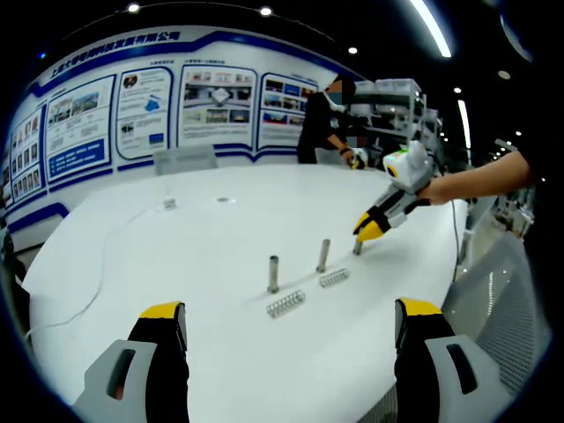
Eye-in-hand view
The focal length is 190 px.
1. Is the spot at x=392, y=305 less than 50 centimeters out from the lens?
yes
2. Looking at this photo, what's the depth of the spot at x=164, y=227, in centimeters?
approximately 37.4 centimeters
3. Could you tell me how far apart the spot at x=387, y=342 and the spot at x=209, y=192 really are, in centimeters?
approximately 65.4 centimeters
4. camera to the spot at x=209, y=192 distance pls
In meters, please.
approximately 0.623 meters
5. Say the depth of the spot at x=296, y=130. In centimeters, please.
approximately 250.9 centimeters
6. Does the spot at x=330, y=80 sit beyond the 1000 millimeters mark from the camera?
yes
